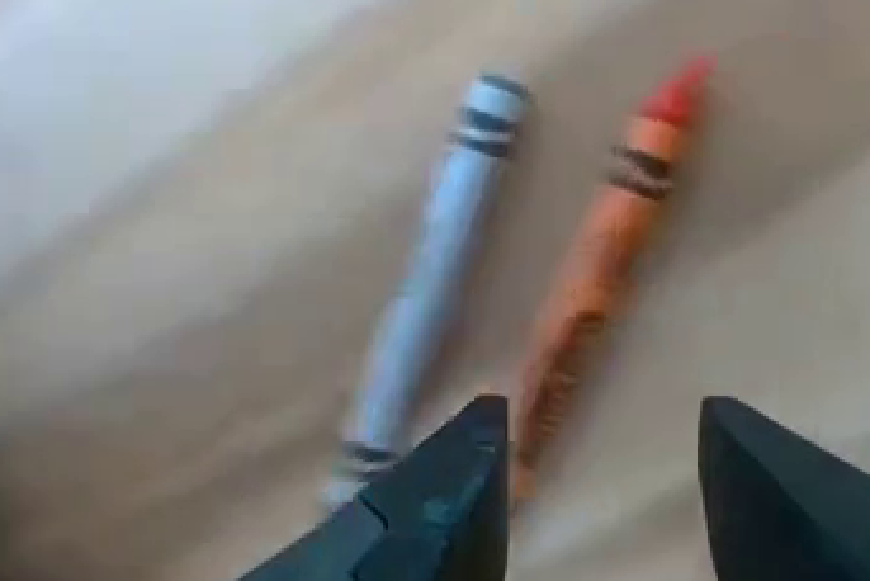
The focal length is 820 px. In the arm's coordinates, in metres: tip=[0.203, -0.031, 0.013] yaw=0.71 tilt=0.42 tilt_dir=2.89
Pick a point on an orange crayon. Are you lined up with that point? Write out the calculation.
Orange crayon: at (597, 267)
Spot straight below the gripper: (643, 410)
Error right in the picture ≈ -0.007 m
Error up in the picture ≈ 0.024 m
Picture right, in the arm's axes = (cos(yaw), sin(yaw)) = (cos(0.71), sin(0.71)) = (0.758, 0.652)
Picture up, in the arm's axes = (-sin(yaw), cos(yaw)) = (-0.652, 0.758)
Move = error right * picture right + error up * picture up = -0.007 * (0.758, 0.652) + 0.024 * (-0.652, 0.758) = (-0.021, 0.014) m
New position = tip + move = (0.203, -0.031) + (-0.021, 0.014) = (0.182, -0.017) m
Distance to move = sqrt((-0.021)^2 + 0.014^2) = 0.025 m
Lined up (within 0.02 m)? 0.025 >= 0.02, so no
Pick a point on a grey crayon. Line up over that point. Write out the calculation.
Grey crayon: at (429, 267)
Spot straight below the gripper: (643, 410)
Error right in the picture ≈ -0.036 m
Error up in the picture ≈ 0.024 m
Picture right, in the arm's axes = (cos(yaw), sin(yaw)) = (cos(0.71), sin(0.71)) = (0.758, 0.652)
Picture up, in the arm's axes = (-sin(yaw), cos(yaw)) = (-0.652, 0.758)
Move = error right * picture right + error up * picture up = -0.036 * (0.758, 0.652) + 0.024 * (-0.652, 0.758) = (-0.043, -0.005) m
New position = tip + move = (0.203, -0.031) + (-0.043, -0.005) = (0.160, -0.036) m
Distance to move = sqrt((-0.043)^2 + (-0.005)^2) = 0.043 m
Lined up before the move (within 0.02 m)? 0.043 >= 0.02, so no
